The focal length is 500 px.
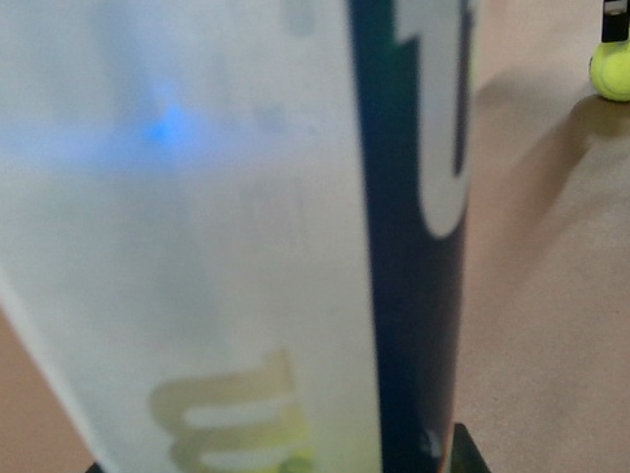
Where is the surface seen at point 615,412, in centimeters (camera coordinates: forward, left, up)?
(21.8, -13.7, -8.0)

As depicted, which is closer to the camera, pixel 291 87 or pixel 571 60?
pixel 291 87

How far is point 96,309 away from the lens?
74mm

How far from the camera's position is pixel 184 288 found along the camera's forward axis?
7.3 cm

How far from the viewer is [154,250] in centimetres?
7.1

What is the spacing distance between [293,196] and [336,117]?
1.2 centimetres

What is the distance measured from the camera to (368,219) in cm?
7.6

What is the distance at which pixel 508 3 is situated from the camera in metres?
0.839

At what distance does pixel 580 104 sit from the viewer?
1.627 ft

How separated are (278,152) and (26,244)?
0.121 ft

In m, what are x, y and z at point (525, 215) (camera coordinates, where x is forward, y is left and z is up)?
(0.348, -0.148, 0.014)

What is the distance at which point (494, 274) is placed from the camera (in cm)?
30.1

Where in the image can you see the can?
[236, 245]

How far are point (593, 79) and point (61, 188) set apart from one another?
1.796ft

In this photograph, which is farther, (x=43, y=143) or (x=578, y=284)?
(x=578, y=284)

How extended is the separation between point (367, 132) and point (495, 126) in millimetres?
435

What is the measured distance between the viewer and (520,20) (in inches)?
29.51

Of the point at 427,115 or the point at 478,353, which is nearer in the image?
the point at 427,115
